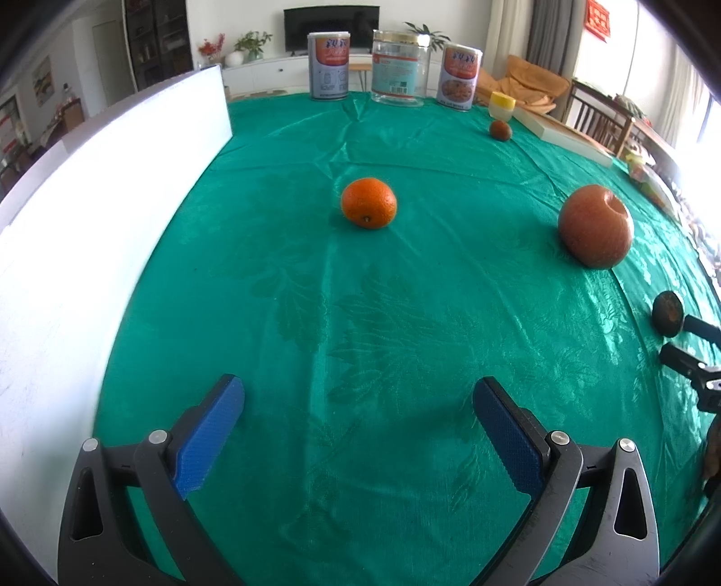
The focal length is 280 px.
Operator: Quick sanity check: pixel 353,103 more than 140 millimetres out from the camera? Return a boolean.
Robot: True
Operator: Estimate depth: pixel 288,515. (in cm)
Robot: ~8.3 centimetres.
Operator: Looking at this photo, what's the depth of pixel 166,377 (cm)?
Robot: ~11.3 centimetres.
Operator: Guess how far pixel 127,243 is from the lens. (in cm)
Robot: ~13.3 centimetres.
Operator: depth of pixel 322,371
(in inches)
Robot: ~4.8 inches.
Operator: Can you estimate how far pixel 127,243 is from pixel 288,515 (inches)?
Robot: ~7.1 inches.
